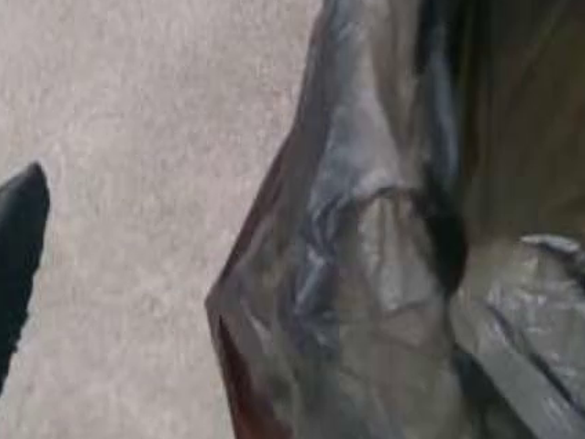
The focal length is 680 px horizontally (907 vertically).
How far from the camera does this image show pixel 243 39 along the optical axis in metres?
0.430

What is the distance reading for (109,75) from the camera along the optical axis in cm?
41.5

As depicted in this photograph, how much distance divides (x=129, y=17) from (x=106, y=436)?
0.657ft

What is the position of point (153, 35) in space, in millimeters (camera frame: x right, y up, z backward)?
(-90, 89, -427)

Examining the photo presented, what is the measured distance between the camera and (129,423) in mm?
349

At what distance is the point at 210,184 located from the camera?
0.396 m

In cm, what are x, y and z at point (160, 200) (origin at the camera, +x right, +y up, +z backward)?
(-7.8, 0.8, -39.1)

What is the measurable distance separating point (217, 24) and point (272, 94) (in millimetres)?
54

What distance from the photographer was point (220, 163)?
0.400 m

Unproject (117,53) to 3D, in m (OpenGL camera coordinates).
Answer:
(-0.112, 0.079, -0.421)

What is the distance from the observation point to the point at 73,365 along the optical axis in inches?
14.03

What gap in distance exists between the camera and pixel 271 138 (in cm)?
40.8

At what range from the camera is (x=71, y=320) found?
1.195 feet

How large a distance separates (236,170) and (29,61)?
14.2cm

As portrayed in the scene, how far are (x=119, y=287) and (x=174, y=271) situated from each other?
0.031 meters

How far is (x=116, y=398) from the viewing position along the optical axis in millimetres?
353
